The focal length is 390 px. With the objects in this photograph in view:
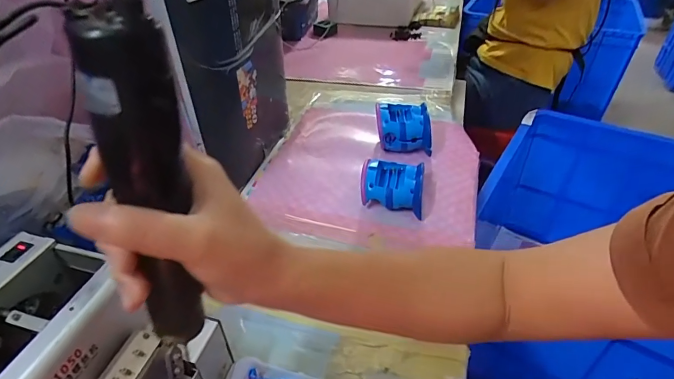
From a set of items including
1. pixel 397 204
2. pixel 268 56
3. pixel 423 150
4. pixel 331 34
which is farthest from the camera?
pixel 331 34

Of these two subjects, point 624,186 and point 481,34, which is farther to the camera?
point 481,34

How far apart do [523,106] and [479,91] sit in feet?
0.449

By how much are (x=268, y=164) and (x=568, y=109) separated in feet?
3.968

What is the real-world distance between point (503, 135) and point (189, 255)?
4.051ft

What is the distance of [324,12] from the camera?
1.339 meters

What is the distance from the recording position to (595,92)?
1.374 metres

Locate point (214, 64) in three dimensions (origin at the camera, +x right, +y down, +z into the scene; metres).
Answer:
(-0.142, -0.144, 0.453)

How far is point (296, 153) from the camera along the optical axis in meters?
0.649

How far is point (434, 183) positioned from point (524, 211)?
21.68 inches

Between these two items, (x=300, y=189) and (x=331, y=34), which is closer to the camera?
(x=300, y=189)

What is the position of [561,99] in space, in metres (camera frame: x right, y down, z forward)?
(0.751, -0.302, 1.314)

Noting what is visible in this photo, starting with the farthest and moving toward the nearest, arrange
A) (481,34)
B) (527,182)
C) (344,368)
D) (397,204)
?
(481,34), (527,182), (397,204), (344,368)

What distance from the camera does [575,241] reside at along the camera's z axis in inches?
11.74

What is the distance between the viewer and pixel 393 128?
2.002 feet

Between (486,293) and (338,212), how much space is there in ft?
0.832

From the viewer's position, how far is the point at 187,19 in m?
0.415

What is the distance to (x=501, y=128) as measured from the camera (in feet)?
4.032

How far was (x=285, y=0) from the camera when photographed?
0.995 meters

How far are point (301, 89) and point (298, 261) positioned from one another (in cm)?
67.4

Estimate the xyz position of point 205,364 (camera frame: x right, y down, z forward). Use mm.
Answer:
(-119, 158, 354)

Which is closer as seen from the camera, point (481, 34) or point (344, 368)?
point (344, 368)

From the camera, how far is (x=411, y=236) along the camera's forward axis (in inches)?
19.82
